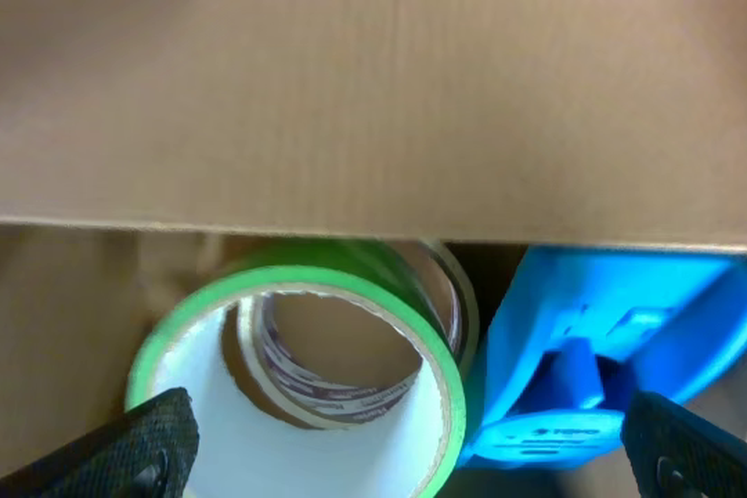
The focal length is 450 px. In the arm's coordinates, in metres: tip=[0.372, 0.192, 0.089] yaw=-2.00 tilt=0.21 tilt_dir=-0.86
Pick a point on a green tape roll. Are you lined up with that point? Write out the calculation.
Green tape roll: pixel (339, 269)
Spot straight below the gripper: (394, 279)
Offset right in the picture ≈ -0.017 m
Offset up in the picture ≈ 0.025 m
Picture right, in the arm's axes = (cos(yaw), sin(yaw)) = (cos(-2.00), sin(-2.00)) = (-0.416, -0.909)
Picture up, in the arm's axes = (-sin(yaw), cos(yaw)) = (0.909, -0.416)
Move = offset right * picture right + offset up * picture up = -0.017 * (-0.416, -0.909) + 0.025 * (0.909, -0.416) = (0.030, 0.005) m
Target = tip + move = (0.372, 0.192) + (0.030, 0.005) = (0.402, 0.197) m
Distance to move = sqrt(0.030^2 + 0.005^2) = 0.030 m
Lined up (within 0.02 m)? 0.030 >= 0.02, so no
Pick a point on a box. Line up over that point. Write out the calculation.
Box: pixel (551, 122)
Spot straight below the gripper: (394, 279)
Offset right in the picture ≈ 0.028 m
Offset up in the picture ≈ 0.060 m
Picture right, in the arm's axes = (cos(yaw), sin(yaw)) = (cos(-2.00), sin(-2.00)) = (-0.416, -0.909)
Picture up, in the arm's axes = (-sin(yaw), cos(yaw)) = (0.909, -0.416)
Move = offset right * picture right + offset up * picture up = 0.028 * (-0.416, -0.909) + 0.060 * (0.909, -0.416) = (0.043, -0.050) m
Target = tip + move = (0.372, 0.192) + (0.043, -0.050) = (0.415, 0.142) m
Distance to move = sqrt(0.043^2 + (-0.050)^2) = 0.066 m
Lined up before moving (within 0.02 m)? 0.066 >= 0.02, so no
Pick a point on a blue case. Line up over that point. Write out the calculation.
Blue case: pixel (619, 323)
Spot straight below the gripper: (394, 279)
Offset right in the picture ≈ 0.053 m
Offset up in the picture ≈ 0.012 m, ignoring height (the point only appears below the landing spot because of the viewpoint)
Picture right, in the arm's axes = (cos(yaw), sin(yaw)) = (cos(-2.00), sin(-2.00)) = (-0.416, -0.909)
Picture up, in the arm's axes = (-sin(yaw), cos(yaw)) = (0.909, -0.416)
Move = offset right * picture right + offset up * picture up = 0.053 * (-0.416, -0.909) + 0.012 * (0.909, -0.416) = (-0.011, -0.053) m
Target = tip + move = (0.372, 0.192) + (-0.011, -0.053) = (0.361, 0.139) m
Distance to move = sqrt((-0.011)^2 + (-0.053)^2) = 0.054 m
Lined up before moving (within 0.02 m)? 0.054 >= 0.02, so no
